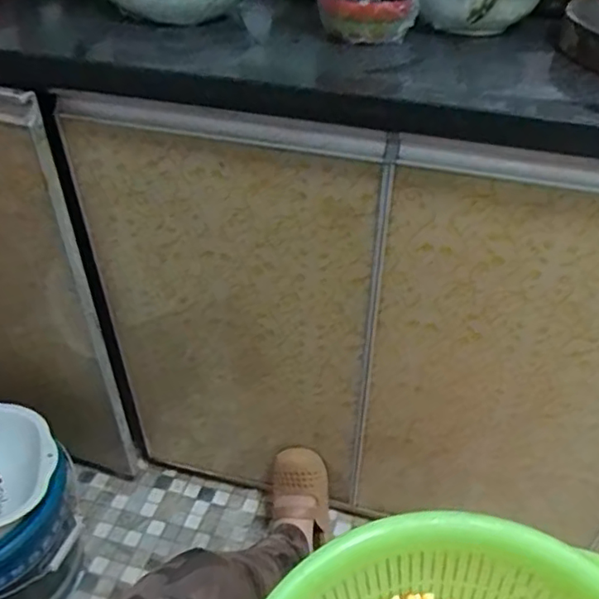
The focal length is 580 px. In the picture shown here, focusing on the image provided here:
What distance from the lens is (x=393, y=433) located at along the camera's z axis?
35.35 inches

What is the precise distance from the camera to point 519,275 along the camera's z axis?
2.156ft

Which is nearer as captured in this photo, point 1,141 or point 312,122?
point 312,122

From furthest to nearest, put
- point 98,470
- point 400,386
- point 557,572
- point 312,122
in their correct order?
point 98,470
point 400,386
point 312,122
point 557,572

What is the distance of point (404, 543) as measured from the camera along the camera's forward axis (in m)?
0.434

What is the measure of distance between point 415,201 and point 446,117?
11.6 cm

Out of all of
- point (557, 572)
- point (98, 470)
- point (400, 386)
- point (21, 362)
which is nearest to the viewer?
point (557, 572)

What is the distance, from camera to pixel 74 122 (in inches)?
28.94

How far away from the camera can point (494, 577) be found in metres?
0.441

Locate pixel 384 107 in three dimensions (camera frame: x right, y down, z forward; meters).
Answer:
(0.082, -0.186, 0.563)

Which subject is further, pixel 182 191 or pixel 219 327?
pixel 219 327

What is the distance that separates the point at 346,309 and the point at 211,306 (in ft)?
0.687

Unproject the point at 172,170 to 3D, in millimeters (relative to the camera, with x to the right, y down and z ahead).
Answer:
(-155, -159, 728)

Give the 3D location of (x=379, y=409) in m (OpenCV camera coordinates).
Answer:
(0.122, 0.166, 0.879)

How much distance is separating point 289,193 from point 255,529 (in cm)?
68.3

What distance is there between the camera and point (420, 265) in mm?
691

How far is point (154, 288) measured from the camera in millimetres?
871

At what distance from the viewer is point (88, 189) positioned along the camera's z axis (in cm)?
77.6

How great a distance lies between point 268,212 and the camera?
71.7 cm

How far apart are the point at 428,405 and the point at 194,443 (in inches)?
20.94

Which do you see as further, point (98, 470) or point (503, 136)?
point (98, 470)

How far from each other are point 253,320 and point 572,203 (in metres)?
0.441

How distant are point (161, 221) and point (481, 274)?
415 millimetres
